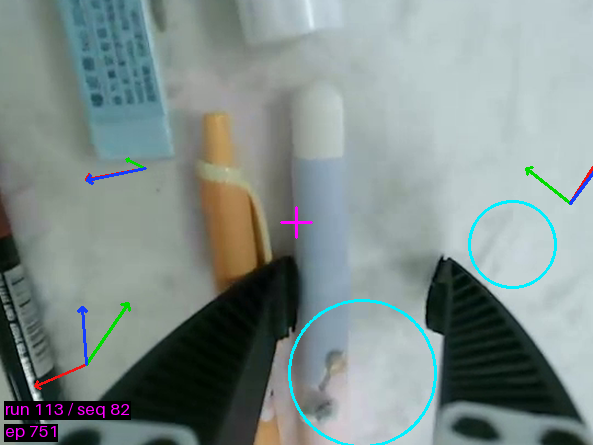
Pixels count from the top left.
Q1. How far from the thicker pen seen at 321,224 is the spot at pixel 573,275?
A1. 7.7 cm.

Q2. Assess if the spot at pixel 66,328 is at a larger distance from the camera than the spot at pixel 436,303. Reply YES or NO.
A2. YES.

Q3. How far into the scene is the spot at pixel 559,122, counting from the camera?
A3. 12.8 cm.

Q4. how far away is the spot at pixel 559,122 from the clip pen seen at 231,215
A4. 9.1 cm.

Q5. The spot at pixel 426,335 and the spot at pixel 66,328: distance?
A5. 10.8 cm.

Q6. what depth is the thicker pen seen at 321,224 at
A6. 13.2 cm.

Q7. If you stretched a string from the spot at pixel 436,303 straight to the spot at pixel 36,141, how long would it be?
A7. 11.0 cm.

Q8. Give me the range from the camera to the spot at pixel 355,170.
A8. 13.4 cm.

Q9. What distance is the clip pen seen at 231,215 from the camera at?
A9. 13.2 cm.

